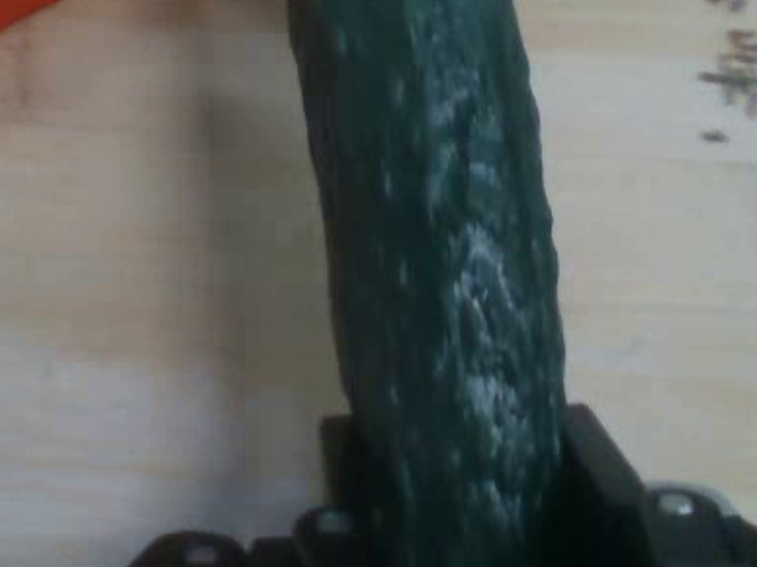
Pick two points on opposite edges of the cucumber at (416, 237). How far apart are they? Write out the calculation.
True size ≈ 3.3 cm
Edge pixels: (326, 251), (551, 218)
Size in the image = sqrt((551 - 326)^2 + (251 - 218)^2) = 227 px
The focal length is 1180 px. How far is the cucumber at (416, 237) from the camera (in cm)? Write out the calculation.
Depth = focal length * true size / size in the image = 1180 * 3.3 / 227 = 17.2 cm
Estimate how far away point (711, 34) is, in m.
0.269
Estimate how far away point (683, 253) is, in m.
0.261
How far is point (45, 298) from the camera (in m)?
0.250
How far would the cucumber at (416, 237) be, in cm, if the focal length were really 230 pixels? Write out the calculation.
Depth = focal length * true size / size in the image = 230 * 3.3 / 227 = 3.3 cm
